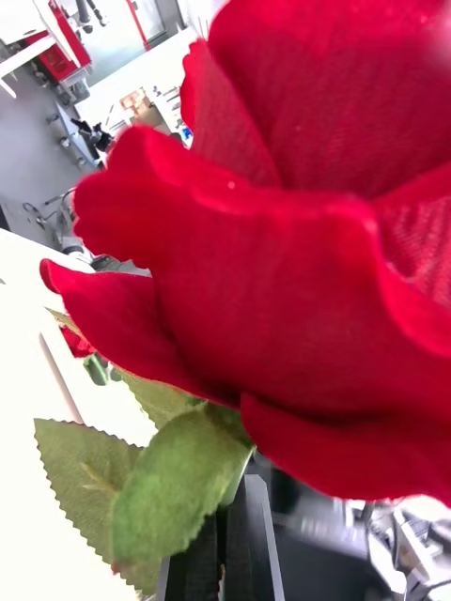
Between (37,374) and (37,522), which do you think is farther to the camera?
(37,374)

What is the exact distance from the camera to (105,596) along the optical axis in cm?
42.7

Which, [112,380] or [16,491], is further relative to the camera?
[112,380]

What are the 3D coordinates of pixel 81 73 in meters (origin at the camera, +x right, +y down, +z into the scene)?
(-2.232, -3.575, 5.727)

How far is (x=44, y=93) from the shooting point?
5.181m

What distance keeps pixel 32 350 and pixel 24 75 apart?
559.9 cm

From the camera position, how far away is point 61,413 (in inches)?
21.06

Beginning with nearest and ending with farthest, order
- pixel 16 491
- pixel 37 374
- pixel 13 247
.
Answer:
pixel 16 491 → pixel 37 374 → pixel 13 247

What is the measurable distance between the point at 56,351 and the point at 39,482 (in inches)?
7.51

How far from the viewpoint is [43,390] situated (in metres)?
0.525

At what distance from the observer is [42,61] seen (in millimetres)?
5147

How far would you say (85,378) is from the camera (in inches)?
24.77

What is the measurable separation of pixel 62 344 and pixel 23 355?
0.182 feet

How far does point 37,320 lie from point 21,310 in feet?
0.109

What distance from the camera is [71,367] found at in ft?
1.832

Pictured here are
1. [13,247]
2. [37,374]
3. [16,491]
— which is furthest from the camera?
[13,247]

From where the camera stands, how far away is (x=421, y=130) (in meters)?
0.062

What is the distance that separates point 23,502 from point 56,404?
0.524 feet

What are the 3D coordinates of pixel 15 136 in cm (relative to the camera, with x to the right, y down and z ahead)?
(-182.0, -144.0, 319.2)

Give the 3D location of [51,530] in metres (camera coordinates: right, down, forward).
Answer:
(-0.192, 0.256, 0.406)

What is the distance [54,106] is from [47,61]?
59.0 cm

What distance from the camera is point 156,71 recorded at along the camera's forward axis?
603.6cm
